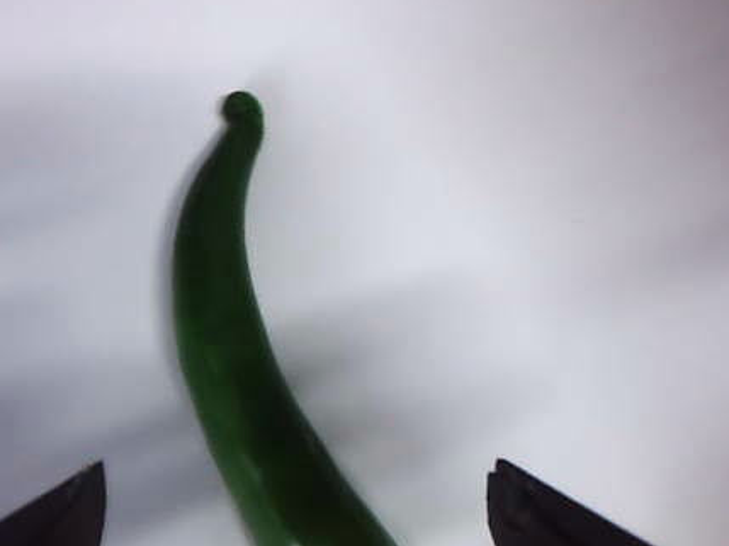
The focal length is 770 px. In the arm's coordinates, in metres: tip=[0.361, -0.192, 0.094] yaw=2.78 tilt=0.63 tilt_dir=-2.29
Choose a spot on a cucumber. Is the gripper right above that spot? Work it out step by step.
Cucumber: at (254, 385)
Going straight down, the gripper lands at: (251, 494)
Gap right in the picture ≈ 0.000 m
Gap up in the picture ≈ 0.026 m
Picture right, in the arm's axes = (cos(yaw), sin(yaw)) = (cos(2.78), sin(2.78)) = (-0.935, 0.354)
Picture up, in the arm's axes = (-sin(yaw), cos(yaw)) = (-0.354, -0.935)
Move = gap right × picture right + gap up × picture up = 0.000 × (-0.935, 0.354) + 0.026 × (-0.354, -0.935) = (-0.009, -0.024) m
Target = tip + move = (0.361, -0.192) + (-0.009, -0.024) = (0.352, -0.216) m
Distance to move = √((-0.009)² + (-0.024)²) = 0.026 m
Lined up (within 0.02 m)? 0.026 ≥ 0.02, so no
